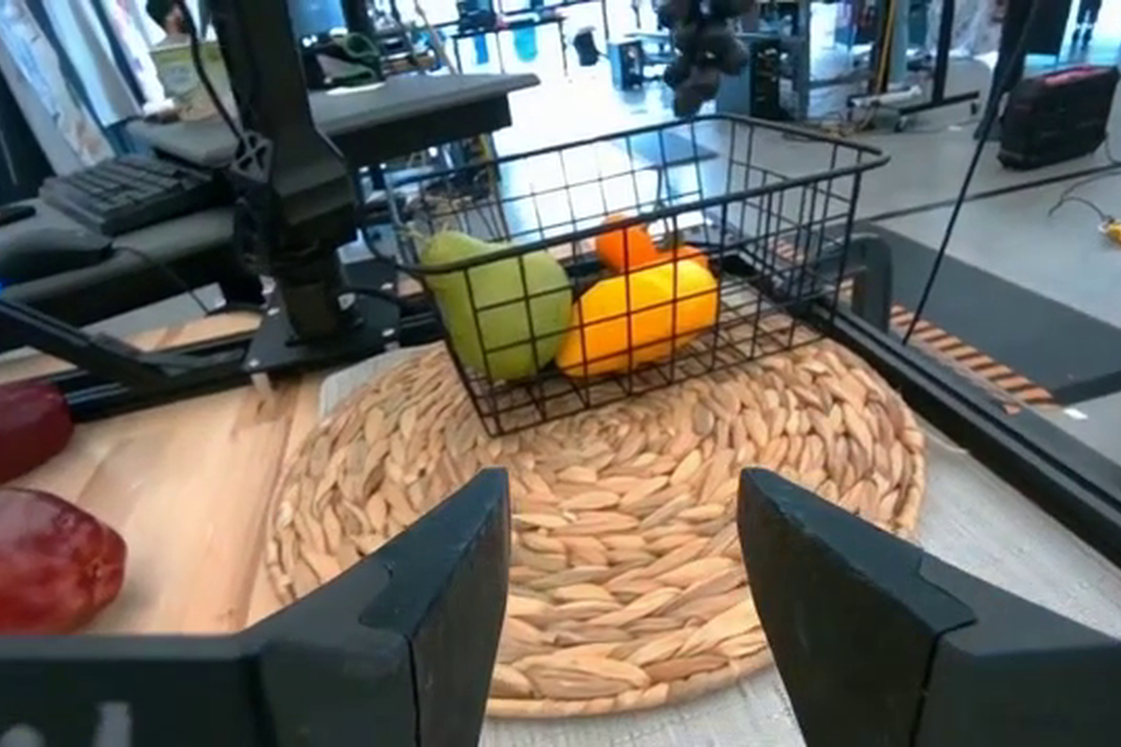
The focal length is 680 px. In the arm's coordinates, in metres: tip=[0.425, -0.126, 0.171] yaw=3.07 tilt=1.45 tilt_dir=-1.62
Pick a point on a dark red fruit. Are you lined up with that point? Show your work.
Dark red fruit: pixel (19, 559)
Where the gripper would land if lowered straight down: below the image
Gap right in the image ≈ -0.278 m
Gap up in the image ≈ 0.141 m
Image right, in the arm's axes = (cos(yaw), sin(yaw)) = (cos(3.07), sin(3.07)) = (-0.997, 0.072)
Image up, in the arm's axes = (-sin(yaw), cos(yaw)) = (-0.072, -0.997)
Move = gap right × image right + gap up × image up = -0.278 × (-0.997, 0.072) + 0.141 × (-0.072, -0.997) = (0.267, -0.161) m
Target = tip + move = (0.425, -0.126) + (0.267, -0.161) = (0.692, -0.287) m
Length of the move = √(0.267² + (-0.161)²) = 0.312 m
Lined up (within 0.02 m)? 0.312 ≥ 0.02, so no
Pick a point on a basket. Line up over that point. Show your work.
Basket: pixel (578, 335)
Where the gripper would land if lowered straight down: below the image
Gap right in the image ≈ -0.020 m
Gap up in the image ≈ 0.275 m
Image right, in the arm's axes = (cos(yaw), sin(yaw)) = (cos(3.07), sin(3.07)) = (-0.997, 0.072)
Image up, in the arm's axes = (-sin(yaw), cos(yaw)) = (-0.072, -0.997)
Move = gap right × image right + gap up × image up = -0.020 × (-0.997, 0.072) + 0.275 × (-0.072, -0.997) = (0.000, -0.276) m
Target = tip + move = (0.425, -0.126) + (0.000, -0.276) = (0.425, -0.402) m
Length of the move = √(0.000² + (-0.276)²) = 0.276 m
Already lined up (within 0.02 m)? 0.276 ≥ 0.02, so no
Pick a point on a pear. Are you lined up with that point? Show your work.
Pear: pixel (503, 299)
Where the gripper would land if lowered straight down: below the image
Gap right in the image ≈ -0.055 m
Gap up in the image ≈ 0.254 m
Image right, in the arm's axes = (cos(yaw), sin(yaw)) = (cos(3.07), sin(3.07)) = (-0.997, 0.072)
Image up, in the arm's axes = (-sin(yaw), cos(yaw)) = (-0.072, -0.997)
Move = gap right × image right + gap up × image up = -0.055 × (-0.997, 0.072) + 0.254 × (-0.072, -0.997) = (0.037, -0.257) m
Target = tip + move = (0.425, -0.126) + (0.037, -0.257) = (0.462, -0.383) m
Length of the move = √(0.037² + (-0.257)²) = 0.260 m
Lined up (within 0.02 m)? 0.260 ≥ 0.02, so no
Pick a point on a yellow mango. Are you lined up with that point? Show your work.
Yellow mango: pixel (619, 339)
Where the gripper would land if lowered straight down: below the image
Gap right in the image ≈ 0.005 m
Gap up in the image ≈ 0.279 m
Image right, in the arm's axes = (cos(yaw), sin(yaw)) = (cos(3.07), sin(3.07)) = (-0.997, 0.072)
Image up, in the arm's axes = (-sin(yaw), cos(yaw)) = (-0.072, -0.997)
Move = gap right × image right + gap up × image up = 0.005 × (-0.997, 0.072) + 0.279 × (-0.072, -0.997) = (-0.025, -0.278) m
Target = tip + move = (0.425, -0.126) + (-0.025, -0.278) = (0.400, -0.404) m
Length of the move = √((-0.025)² + (-0.278)²) = 0.279 m
Lined up (within 0.02 m)? 0.279 ≥ 0.02, so no
